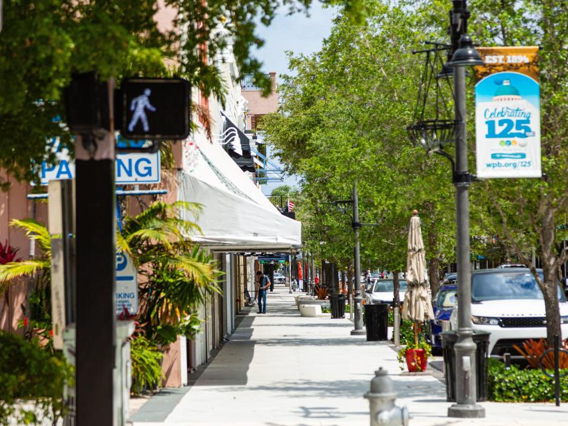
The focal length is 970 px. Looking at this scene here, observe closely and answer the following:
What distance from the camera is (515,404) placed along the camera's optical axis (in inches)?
504

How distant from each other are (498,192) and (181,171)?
15.6 ft

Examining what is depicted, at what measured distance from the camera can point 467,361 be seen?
11.7m

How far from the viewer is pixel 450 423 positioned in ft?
36.8

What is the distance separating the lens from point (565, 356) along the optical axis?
13.9 meters

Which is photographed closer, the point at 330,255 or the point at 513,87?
the point at 513,87

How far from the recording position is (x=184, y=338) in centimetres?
1529

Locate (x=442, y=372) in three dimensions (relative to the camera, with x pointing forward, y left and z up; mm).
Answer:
(17591, -2881, -2899)

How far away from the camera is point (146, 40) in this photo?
706 cm

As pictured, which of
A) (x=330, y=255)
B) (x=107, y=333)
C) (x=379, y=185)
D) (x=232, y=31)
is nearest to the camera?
(x=107, y=333)

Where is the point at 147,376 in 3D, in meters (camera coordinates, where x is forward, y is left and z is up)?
(12.65, 1.78, -2.14)

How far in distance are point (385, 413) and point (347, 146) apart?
18.0 metres

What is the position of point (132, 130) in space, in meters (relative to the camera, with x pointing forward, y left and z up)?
(6.11, 0.95, 0.52)

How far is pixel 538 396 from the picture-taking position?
13.0 m

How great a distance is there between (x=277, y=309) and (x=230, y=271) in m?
18.0

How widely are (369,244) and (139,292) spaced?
54.8 ft

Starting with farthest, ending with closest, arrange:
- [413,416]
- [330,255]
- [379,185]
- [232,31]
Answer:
1. [330,255]
2. [379,185]
3. [413,416]
4. [232,31]

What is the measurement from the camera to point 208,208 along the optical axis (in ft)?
47.7

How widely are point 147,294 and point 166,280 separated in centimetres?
65

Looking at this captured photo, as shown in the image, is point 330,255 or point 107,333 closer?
point 107,333

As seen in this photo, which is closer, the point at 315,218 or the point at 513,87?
the point at 513,87

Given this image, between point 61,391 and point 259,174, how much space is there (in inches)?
1615

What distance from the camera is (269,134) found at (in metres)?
47.9
